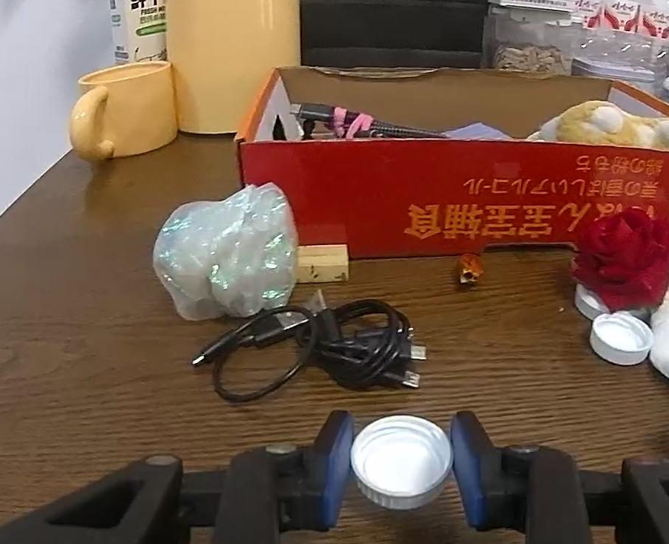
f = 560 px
Q: If you measured from the camera, would the red box at (498, 198) or the table at (38, 387) be closer?
A: the table
Q: how far the red box at (498, 198) from the white cap at (401, 461)
Spell it out.
A: nineteen centimetres
Q: Now find how far the spot at (26, 199) is from the table at (38, 387). Spell it out.
A: twenty-seven centimetres
Q: The shiny bag at (227, 261) — depth? Spell it out.
A: twenty-three centimetres
